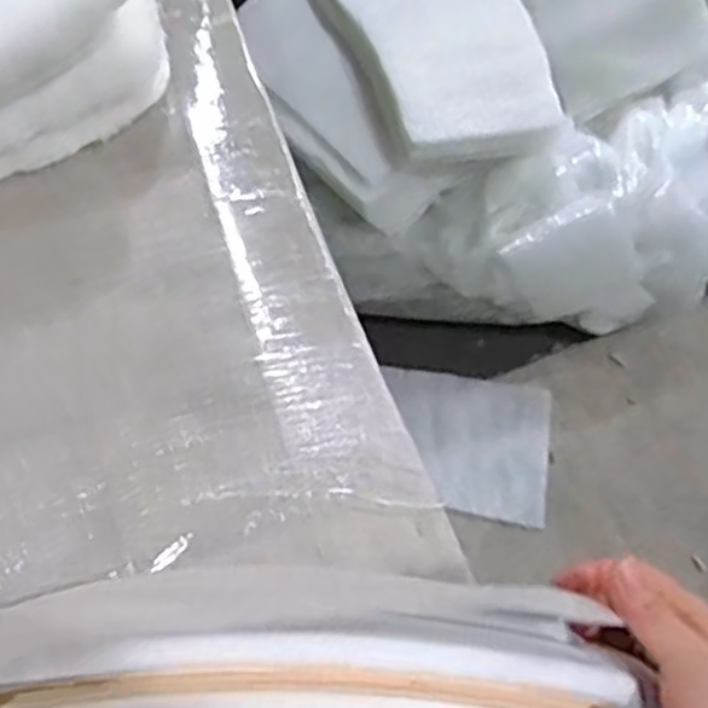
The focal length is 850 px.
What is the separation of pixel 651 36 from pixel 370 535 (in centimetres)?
109.7

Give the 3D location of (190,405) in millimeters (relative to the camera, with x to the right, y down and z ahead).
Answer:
(-148, 46, 749)

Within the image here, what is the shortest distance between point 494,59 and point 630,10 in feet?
0.92

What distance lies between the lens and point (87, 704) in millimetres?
459

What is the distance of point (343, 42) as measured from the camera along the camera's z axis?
139.0 centimetres

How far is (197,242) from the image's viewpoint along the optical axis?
827mm

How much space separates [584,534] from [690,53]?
0.80 m

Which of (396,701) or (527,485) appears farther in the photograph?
(527,485)

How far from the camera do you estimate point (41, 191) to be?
849 millimetres

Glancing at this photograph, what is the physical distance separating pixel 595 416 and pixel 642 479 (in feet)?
0.43

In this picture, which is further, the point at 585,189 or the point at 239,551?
the point at 585,189

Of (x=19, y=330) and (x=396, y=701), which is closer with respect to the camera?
(x=396, y=701)

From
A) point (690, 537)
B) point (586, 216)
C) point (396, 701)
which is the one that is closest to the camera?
point (396, 701)

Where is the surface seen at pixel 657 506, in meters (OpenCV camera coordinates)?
(0.511, 0.261, 1.520)

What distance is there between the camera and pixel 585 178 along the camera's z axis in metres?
1.39

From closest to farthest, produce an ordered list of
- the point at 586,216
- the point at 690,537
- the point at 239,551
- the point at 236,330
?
the point at 239,551 < the point at 236,330 < the point at 586,216 < the point at 690,537

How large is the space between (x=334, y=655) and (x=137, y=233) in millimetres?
502

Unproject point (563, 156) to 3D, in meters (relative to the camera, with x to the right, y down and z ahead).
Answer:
(0.323, -0.310, 1.380)

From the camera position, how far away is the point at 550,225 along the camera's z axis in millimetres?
1391

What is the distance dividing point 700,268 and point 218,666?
1321 millimetres

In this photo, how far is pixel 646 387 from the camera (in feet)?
5.28

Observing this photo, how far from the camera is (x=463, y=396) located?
5.175ft

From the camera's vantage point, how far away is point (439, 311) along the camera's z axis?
153.3 cm
